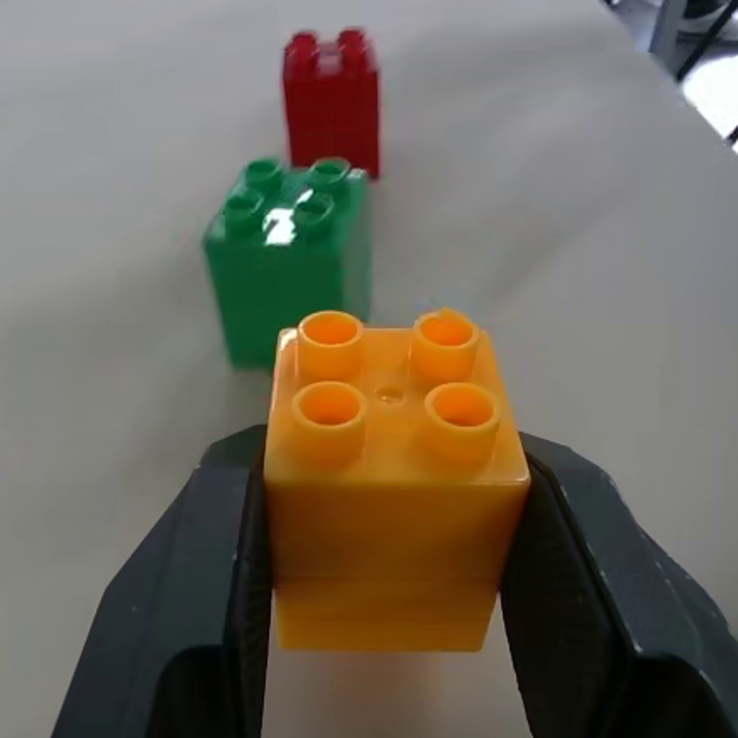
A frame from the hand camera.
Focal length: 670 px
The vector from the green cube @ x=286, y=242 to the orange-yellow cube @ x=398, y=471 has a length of 85 millimetres.
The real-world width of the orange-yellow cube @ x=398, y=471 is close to 31 millimetres.
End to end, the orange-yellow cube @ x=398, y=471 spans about 47 millimetres.
